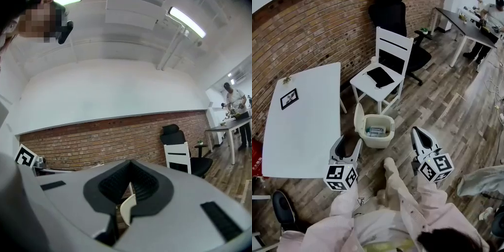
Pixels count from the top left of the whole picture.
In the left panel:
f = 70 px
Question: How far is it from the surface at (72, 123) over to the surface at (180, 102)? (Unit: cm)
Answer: 219.8 centimetres

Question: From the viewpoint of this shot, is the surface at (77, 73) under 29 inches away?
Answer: No

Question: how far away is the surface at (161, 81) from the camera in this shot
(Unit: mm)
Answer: 1513 millimetres

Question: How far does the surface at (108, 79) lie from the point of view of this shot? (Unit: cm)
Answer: 129.0 centimetres

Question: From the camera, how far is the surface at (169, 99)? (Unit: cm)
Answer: 140.0 centimetres

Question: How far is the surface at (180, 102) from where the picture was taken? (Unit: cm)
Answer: 143.9 centimetres

